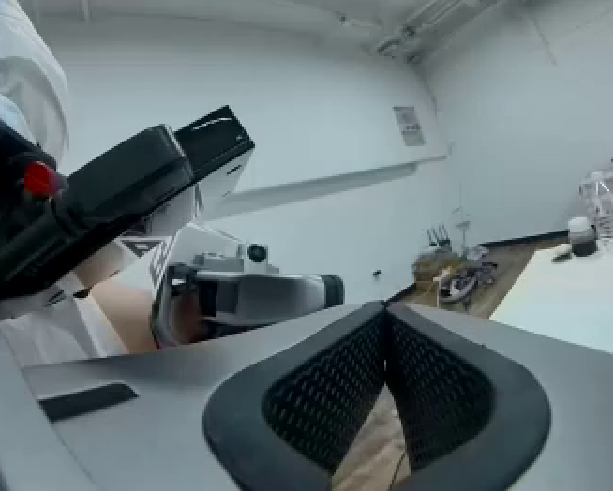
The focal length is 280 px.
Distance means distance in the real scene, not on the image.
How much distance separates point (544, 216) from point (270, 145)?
123.49 inches

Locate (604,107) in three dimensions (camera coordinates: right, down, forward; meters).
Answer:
(2.947, -1.205, 1.591)

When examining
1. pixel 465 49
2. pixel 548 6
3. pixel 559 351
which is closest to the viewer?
pixel 559 351

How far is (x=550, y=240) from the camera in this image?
8.481 ft

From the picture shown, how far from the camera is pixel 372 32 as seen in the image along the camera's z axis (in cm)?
260.7

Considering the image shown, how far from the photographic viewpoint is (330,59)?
2.630 metres

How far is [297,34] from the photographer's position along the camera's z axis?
8.029 ft

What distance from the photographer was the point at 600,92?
1.563 m

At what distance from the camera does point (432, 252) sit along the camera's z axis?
313.3cm

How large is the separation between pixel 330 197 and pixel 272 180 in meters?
0.597

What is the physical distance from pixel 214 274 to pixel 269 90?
2.573m

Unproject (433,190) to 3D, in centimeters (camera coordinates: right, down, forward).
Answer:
(159.7, -65.4, 329.4)

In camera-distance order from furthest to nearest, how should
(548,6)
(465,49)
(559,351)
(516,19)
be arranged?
(465,49)
(516,19)
(548,6)
(559,351)

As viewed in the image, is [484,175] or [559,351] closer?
[559,351]

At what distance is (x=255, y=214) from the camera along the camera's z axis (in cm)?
237.3

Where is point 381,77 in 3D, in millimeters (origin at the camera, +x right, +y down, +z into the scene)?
(846, -2021, 2943)

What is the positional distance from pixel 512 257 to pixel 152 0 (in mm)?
4283

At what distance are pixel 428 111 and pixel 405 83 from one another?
0.516m

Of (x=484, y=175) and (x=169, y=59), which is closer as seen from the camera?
(x=169, y=59)

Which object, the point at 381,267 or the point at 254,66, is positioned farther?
the point at 381,267

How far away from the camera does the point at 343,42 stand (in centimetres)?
270.5

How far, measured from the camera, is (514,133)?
2547 millimetres

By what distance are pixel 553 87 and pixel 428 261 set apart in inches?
97.51
